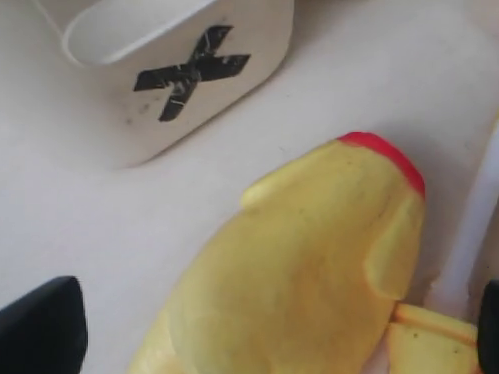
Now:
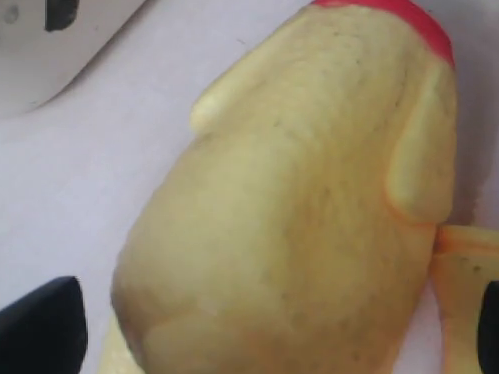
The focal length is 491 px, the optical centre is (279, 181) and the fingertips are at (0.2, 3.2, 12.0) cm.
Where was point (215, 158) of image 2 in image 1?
[258, 224]
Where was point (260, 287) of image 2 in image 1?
[270, 307]
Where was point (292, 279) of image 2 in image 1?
[292, 307]
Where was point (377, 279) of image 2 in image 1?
[347, 325]
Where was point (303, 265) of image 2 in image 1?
[299, 302]
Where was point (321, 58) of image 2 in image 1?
[337, 176]
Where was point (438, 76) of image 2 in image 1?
[411, 203]
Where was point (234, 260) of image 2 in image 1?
[259, 288]
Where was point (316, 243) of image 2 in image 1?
[310, 290]
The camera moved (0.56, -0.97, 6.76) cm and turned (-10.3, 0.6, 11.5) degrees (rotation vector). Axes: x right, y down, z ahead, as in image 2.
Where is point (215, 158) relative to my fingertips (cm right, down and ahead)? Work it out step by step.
Match in image 1: (258, 224)
Lens distortion: small
With the camera's turn undone = (258, 224) rotated by (10.3, -0.6, -11.5) degrees = (253, 140)
Parallax in x = 253 - 215 = 38 px
Pixels from centre = 253 - 279 = -26 px
Depth = (focal length * move right - pixels from centre * move ahead) / parallax = (491 * 0.56 - (-26) * 6.76) / 38 = (274.96 - (-175.76)) / 38 = 450.72 / 38 = 11.9 cm
Right of the camera = (x - centre x) * depth / focal length = (215 - 279) * 11.9 / 491 = -1.6 cm
Down from the camera = (y - centre y) * depth / focal length = (158 - 181) * 11.9 / 491 = -0.6 cm
Offset = (right, down, depth) - fingertips = (-1.6, -0.6, 11.9) - (0.2, 3.2, 12.0) = (-1.8, -3.8, -0.1) cm
Would closing now pinch that exact spot? no
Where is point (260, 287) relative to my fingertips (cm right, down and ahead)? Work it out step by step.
Match in image 1: (270, 307)
Lens distortion: small
With the camera's turn undone = (270, 307) rotated by (10.3, -0.6, -11.5) degrees = (281, 216)
Parallax in y = 216 - 287 = -71 px
Pixels from centre = 216 - 181 = 35 px
Depth = (focal length * move down - pixels from centre * move ahead) / parallax = (491 * (-0.97) - 35 * 6.76) / (-71) = (-476.27 - 236.6) / (-71) = -712.87 / (-71) = 10.0 cm
Right of the camera = (x - centre x) * depth / focal length = (260 - 279) * 10.0 / 491 = -0.4 cm
Down from the camera = (y - centre y) * depth / focal length = (287 - 181) * 10.0 / 491 = 2.2 cm
Offset = (right, down, depth) - fingertips = (-0.4, 2.2, 10.0) - (0.2, 3.2, 12.0) = (-0.6, -1.0, -2.0) cm
Would closing now pinch that exact spot? maybe
